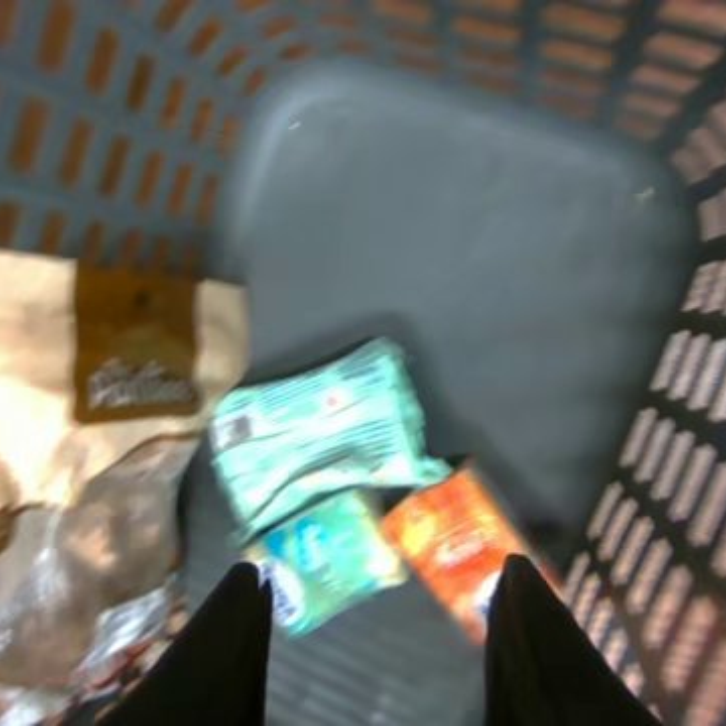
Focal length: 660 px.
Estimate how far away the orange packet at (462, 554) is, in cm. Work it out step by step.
Actual size ≈ 5.1 cm
Edge pixels: (427, 583), (507, 518)
Size in the image = √((507 − 427)² + (583 − 518)²) = 103 px
Depth = focal length × actual size / size in the image = 660 × 5.1 / 103 = 32.7 cm
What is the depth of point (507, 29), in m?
0.239
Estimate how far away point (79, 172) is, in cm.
24.9
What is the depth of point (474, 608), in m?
0.309
